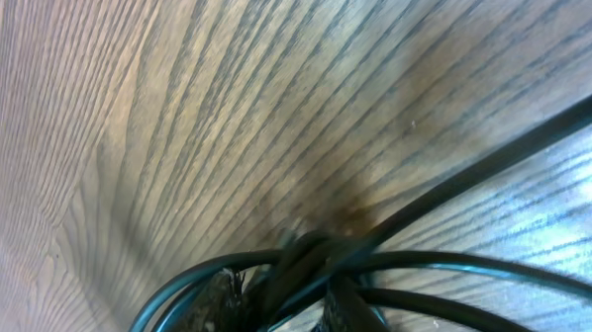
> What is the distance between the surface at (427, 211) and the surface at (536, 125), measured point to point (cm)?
4.5 cm
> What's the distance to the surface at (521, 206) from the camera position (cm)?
10.9 cm
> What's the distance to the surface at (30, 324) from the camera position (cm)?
41.7 cm
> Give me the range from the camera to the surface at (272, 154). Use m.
0.143 m
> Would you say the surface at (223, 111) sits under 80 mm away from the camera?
nope
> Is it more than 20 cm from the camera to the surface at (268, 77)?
nope
